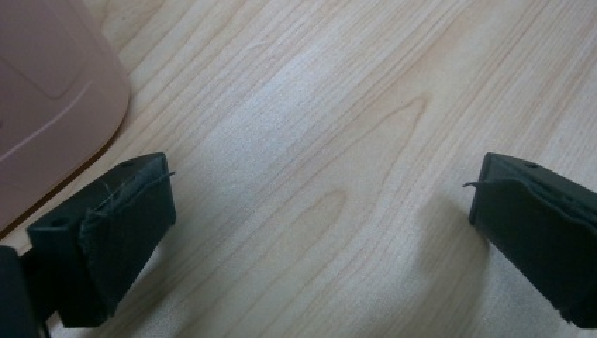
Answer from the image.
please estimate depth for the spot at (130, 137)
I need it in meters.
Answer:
About 0.106m.
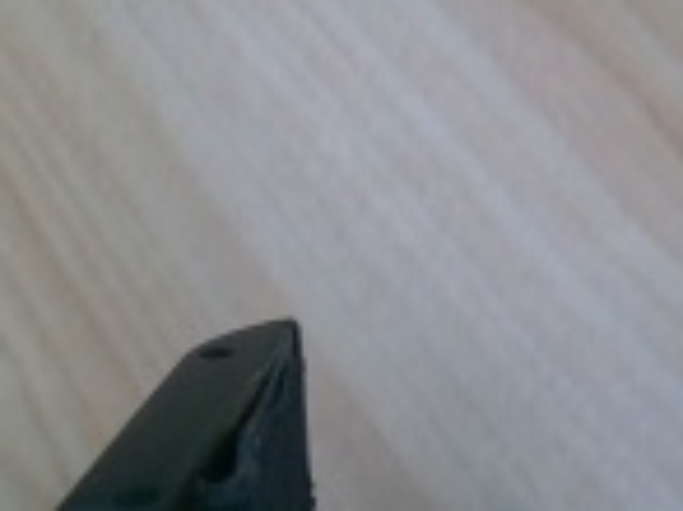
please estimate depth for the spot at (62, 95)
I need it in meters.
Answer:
About 0.158m.
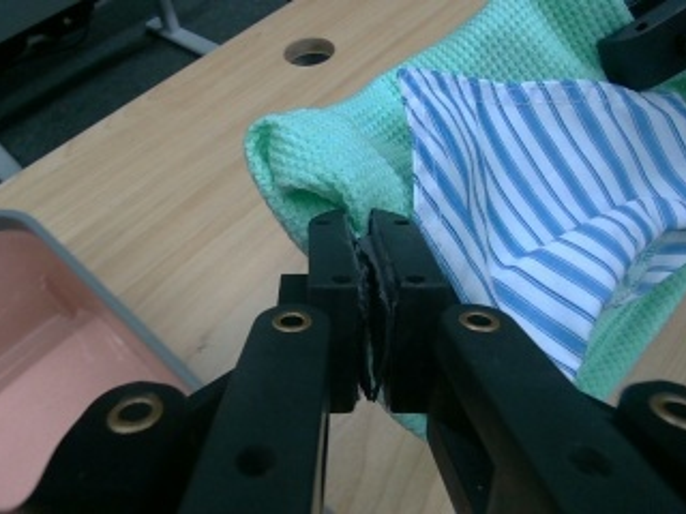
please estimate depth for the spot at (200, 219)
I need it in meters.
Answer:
About 0.334m.
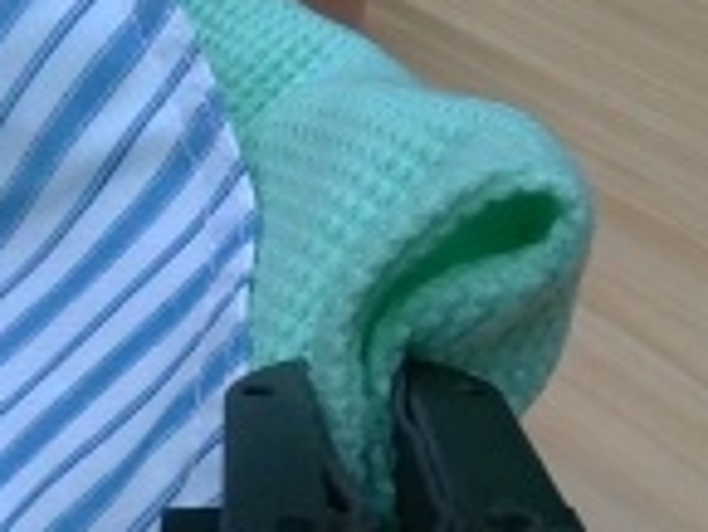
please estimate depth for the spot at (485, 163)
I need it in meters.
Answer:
About 0.095m.
